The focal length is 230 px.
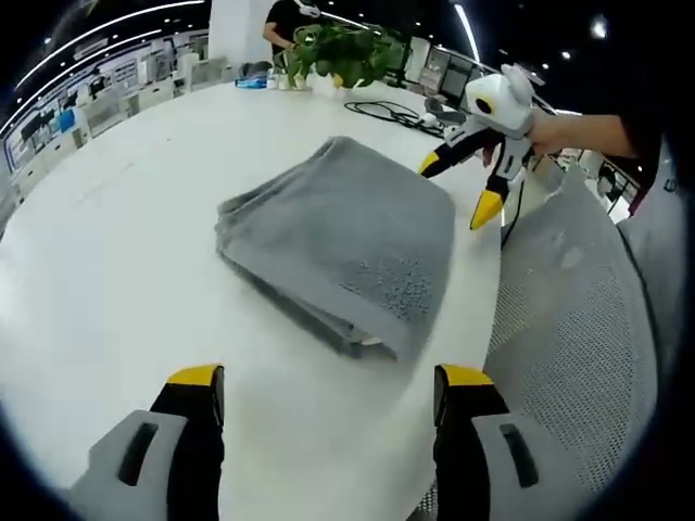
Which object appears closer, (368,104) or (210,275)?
(210,275)

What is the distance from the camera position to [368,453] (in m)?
0.109

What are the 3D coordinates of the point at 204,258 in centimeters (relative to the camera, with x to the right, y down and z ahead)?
(-11.7, -0.4, 17.6)

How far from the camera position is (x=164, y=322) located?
0.134 metres

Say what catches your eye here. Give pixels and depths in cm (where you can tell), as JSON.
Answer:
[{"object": "towel", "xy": [342, 239], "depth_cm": 16.2}, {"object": "white table", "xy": [98, 271]}, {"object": "potted plant", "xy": [336, 49]}, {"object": "black cable", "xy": [391, 110]}]

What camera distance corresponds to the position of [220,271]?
172mm

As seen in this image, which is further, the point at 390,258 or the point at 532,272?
the point at 532,272

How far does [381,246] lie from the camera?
0.532 ft

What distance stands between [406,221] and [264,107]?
20.34 inches

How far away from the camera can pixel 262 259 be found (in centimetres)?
14.7

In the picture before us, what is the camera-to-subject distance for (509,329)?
0.176 metres

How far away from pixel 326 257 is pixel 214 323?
94 mm

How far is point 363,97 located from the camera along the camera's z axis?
0.711m

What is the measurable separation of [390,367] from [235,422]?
0.112 meters

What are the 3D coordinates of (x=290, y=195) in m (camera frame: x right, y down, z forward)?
(-0.041, -0.057, 0.185)

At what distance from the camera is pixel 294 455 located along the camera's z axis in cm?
10.2

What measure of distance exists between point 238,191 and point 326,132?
0.236m
